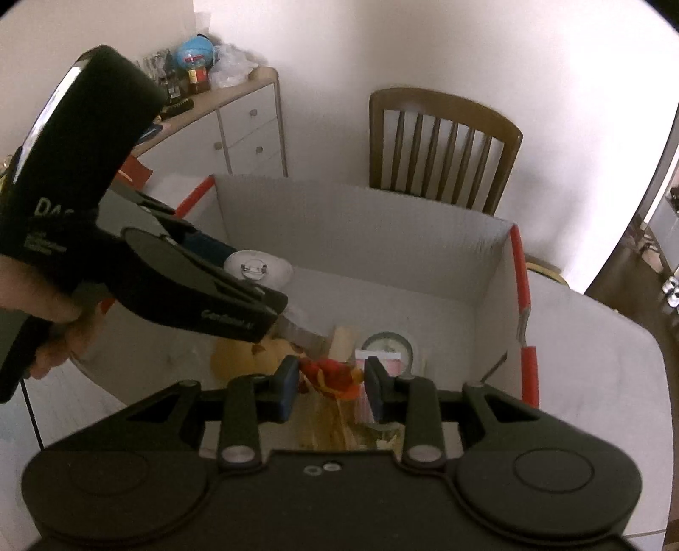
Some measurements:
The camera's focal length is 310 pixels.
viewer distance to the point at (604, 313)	29 cm.
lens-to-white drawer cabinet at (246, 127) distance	86 cm.
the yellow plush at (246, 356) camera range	21 cm.
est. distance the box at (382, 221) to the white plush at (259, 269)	11 cm.
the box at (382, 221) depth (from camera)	26 cm.
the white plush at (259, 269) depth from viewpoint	23 cm.
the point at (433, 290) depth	30 cm.
